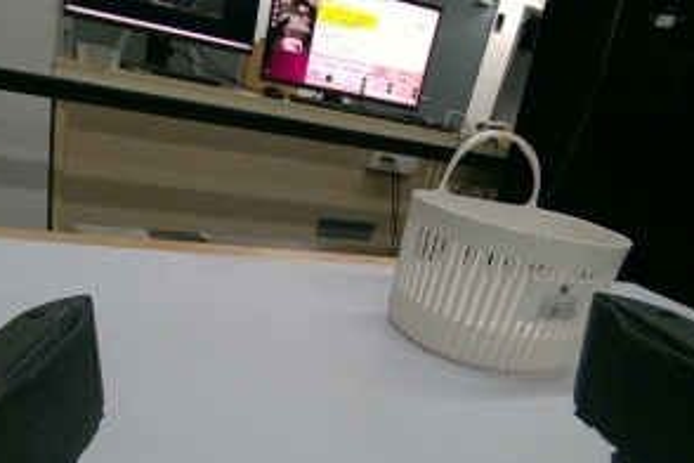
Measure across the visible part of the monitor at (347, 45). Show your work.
Real size ≈ 61.2 cm
Opposite edges: (267, 34), (431, 57)
Size in the image = √((431 − 267)² + (57 − 34)²) = 166 px
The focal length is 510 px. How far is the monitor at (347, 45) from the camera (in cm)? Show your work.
Depth = focal length × real size / size in the image = 510 × 61.2 / 166 = 188.0 cm
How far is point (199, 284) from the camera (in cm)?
41.1
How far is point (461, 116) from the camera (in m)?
1.929
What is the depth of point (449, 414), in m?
0.297
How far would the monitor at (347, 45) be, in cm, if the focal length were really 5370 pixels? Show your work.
Depth = focal length × real size / size in the image = 5370 × 61.2 / 166 = 1979.8 cm
